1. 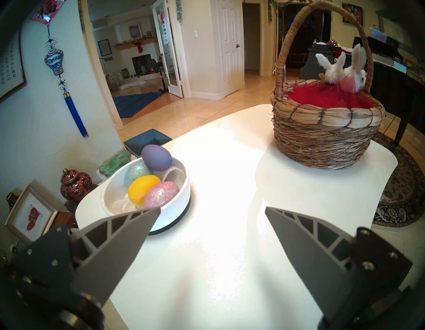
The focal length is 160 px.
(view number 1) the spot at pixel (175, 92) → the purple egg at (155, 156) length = 3892 millimetres
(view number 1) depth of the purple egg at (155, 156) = 251 millimetres
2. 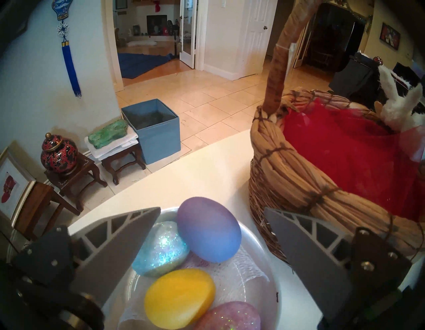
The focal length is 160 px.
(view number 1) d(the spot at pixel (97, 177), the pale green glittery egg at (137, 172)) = 1295 millimetres
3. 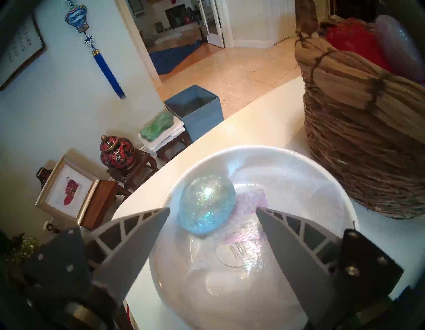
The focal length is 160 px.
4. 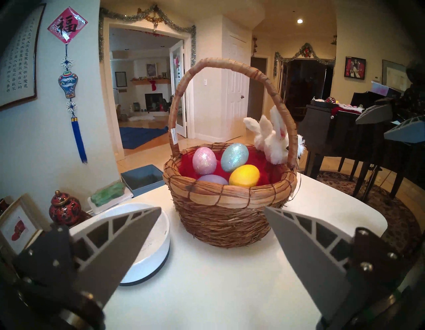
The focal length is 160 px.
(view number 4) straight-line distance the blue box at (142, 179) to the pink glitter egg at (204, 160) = 1514 millimetres
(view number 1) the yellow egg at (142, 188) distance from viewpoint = 232 millimetres
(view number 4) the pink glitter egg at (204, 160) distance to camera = 256 millimetres
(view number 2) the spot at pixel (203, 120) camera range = 1792 millimetres
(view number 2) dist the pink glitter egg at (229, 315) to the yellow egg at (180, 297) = 34 millimetres
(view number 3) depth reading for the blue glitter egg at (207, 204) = 120 millimetres
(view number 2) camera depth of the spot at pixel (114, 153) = 944 millimetres
